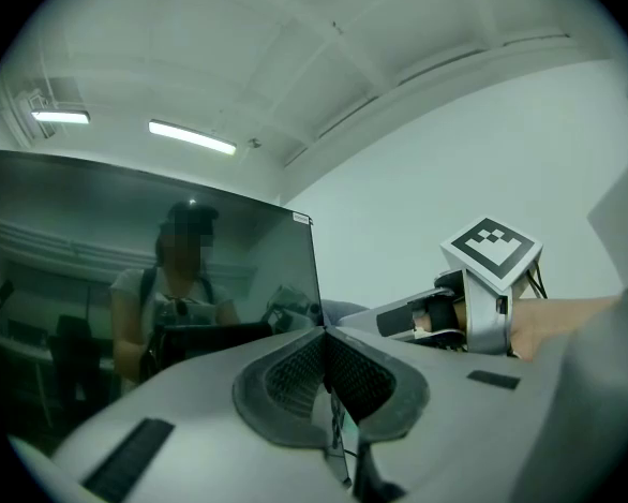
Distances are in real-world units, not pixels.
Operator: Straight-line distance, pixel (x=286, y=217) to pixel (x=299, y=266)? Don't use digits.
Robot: fifty-one millimetres
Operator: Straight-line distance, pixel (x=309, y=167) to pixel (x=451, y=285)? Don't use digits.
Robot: two thousand nine hundred twenty-seven millimetres
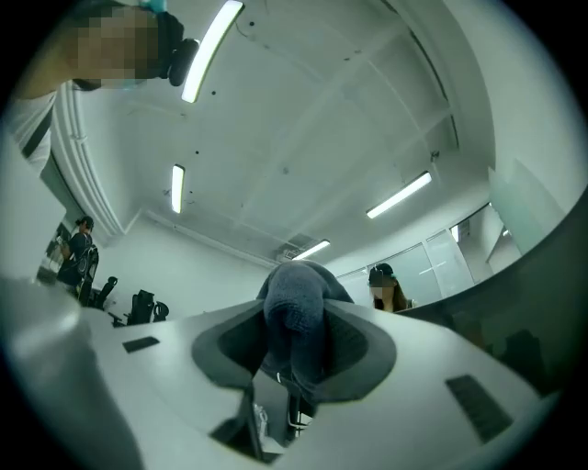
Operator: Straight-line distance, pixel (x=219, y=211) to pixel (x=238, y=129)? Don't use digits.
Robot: two thousand twenty-five millimetres
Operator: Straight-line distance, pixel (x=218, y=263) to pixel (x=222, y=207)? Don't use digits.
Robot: one thousand four hundred fifty-six millimetres
